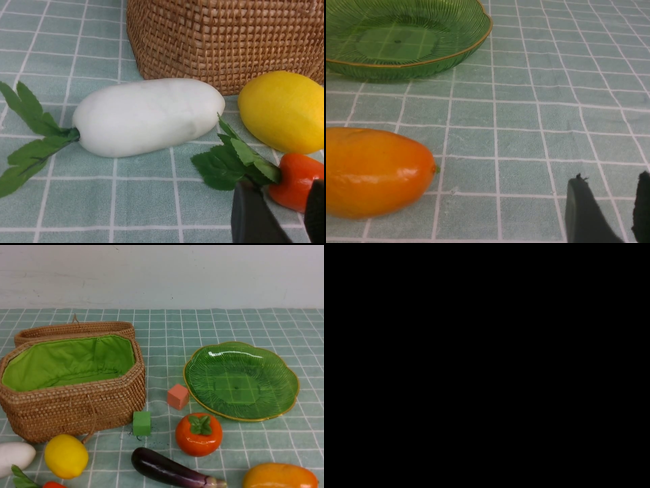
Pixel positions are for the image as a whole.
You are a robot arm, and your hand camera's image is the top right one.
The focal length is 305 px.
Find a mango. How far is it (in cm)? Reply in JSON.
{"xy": [348, 170], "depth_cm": 19.0}
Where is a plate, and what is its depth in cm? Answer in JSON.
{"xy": [388, 67], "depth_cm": 31.0}
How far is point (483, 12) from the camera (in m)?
0.42
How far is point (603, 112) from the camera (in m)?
0.34
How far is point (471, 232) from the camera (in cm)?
22.3
